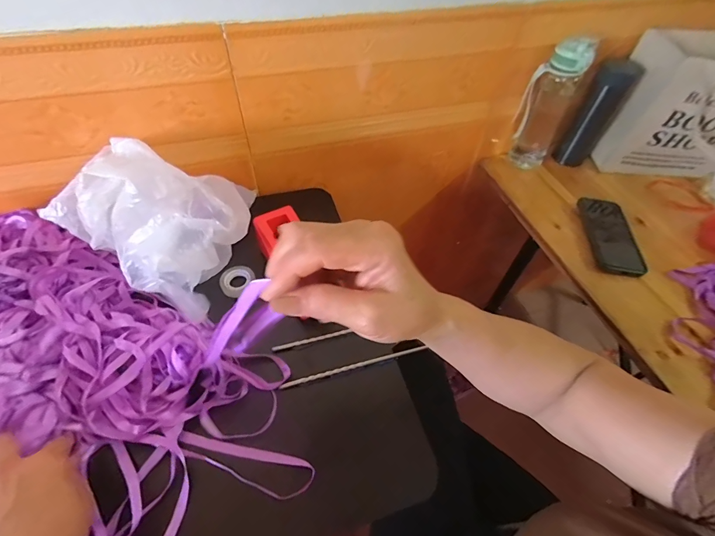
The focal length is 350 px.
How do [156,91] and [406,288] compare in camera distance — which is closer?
[406,288]

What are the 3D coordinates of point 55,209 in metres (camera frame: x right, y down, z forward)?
(-0.375, -0.072, 0.439)

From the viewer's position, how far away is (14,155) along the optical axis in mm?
477

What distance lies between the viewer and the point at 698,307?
0.543 m

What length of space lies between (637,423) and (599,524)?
3.28 inches

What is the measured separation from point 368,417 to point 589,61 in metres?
0.661

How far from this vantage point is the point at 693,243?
63.6 cm

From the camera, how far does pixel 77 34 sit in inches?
15.77

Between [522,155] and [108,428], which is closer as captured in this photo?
[108,428]

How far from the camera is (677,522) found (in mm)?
232

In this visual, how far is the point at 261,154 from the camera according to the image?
0.589 meters

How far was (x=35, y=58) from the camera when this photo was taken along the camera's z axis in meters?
0.403

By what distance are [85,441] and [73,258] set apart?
25.4 centimetres

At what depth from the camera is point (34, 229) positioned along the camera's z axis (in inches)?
19.22

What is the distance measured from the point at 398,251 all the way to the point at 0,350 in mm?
437

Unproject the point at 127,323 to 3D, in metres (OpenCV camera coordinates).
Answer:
(-0.267, 0.065, 0.409)

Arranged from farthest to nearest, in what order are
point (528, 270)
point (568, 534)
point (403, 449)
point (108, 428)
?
point (528, 270) > point (403, 449) > point (108, 428) > point (568, 534)

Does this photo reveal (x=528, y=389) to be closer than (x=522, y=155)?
Yes

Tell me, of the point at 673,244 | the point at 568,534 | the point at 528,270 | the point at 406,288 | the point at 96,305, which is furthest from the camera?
the point at 528,270

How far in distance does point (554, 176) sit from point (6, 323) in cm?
89.8

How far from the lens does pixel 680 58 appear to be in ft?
1.937

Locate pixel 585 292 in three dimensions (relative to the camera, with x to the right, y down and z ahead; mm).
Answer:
(359, 39, 556)

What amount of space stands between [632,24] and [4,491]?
39.36 inches
